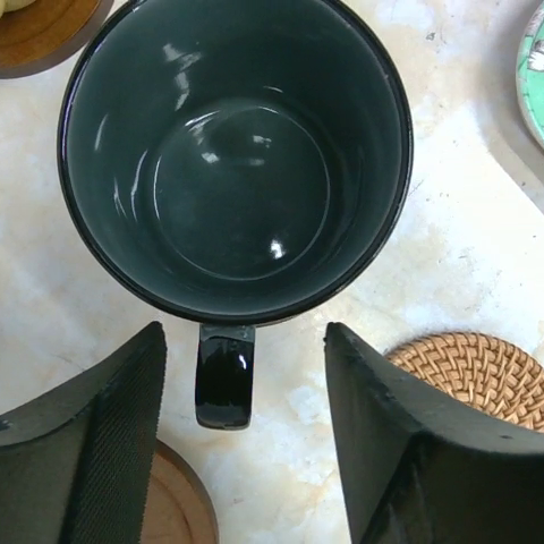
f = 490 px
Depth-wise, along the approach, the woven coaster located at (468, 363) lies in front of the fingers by 1.0 inches.
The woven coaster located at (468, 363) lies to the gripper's right.
